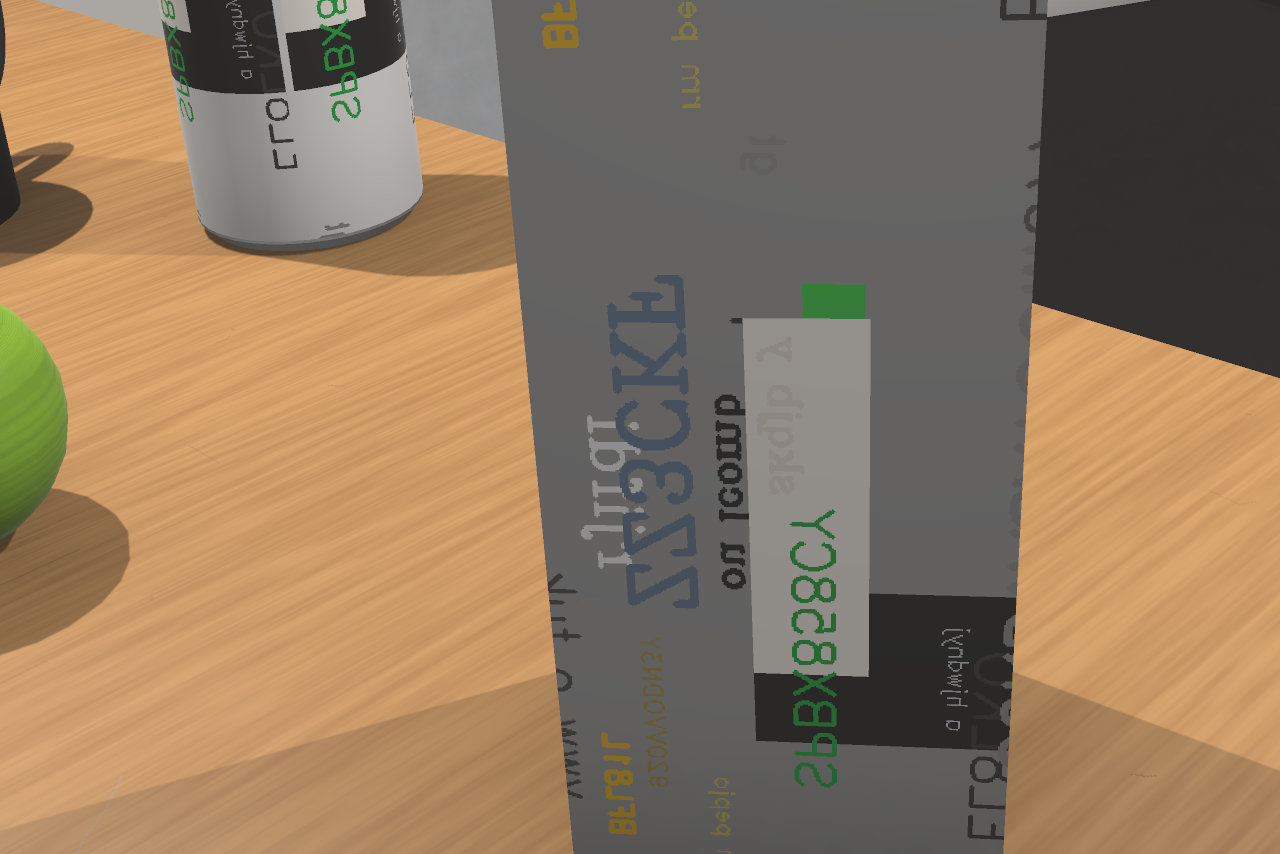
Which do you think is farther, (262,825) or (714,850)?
(262,825)

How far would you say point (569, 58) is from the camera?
233mm

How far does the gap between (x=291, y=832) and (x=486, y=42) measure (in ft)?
8.124

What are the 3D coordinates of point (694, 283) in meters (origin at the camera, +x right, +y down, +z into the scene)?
(0.007, -0.020, 0.246)

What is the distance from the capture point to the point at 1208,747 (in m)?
0.327

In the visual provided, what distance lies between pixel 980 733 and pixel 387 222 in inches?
13.49

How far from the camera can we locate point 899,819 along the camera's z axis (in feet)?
0.937

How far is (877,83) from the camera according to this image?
22.9 centimetres

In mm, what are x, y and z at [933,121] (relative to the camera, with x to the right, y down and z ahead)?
(38, -39, 230)

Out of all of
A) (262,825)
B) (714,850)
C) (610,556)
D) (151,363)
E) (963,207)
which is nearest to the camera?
(963,207)

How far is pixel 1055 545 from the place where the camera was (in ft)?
1.278

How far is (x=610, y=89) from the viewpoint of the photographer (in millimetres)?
234

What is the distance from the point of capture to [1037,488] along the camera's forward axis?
1.349 ft

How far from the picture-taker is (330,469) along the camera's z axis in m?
0.438

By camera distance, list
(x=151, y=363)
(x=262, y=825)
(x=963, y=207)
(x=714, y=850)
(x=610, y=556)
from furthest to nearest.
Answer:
(x=151, y=363), (x=262, y=825), (x=714, y=850), (x=610, y=556), (x=963, y=207)

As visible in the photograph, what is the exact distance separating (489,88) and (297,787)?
97.59 inches

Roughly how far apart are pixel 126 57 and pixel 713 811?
0.580 metres

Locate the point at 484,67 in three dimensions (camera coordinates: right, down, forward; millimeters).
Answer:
(-236, -547, 2715)

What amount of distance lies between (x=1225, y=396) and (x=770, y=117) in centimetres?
25.1

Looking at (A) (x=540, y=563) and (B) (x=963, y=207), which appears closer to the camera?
(B) (x=963, y=207)

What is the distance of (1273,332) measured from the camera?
7.210 feet

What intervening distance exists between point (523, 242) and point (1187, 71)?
10.127ft

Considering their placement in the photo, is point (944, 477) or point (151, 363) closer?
point (944, 477)
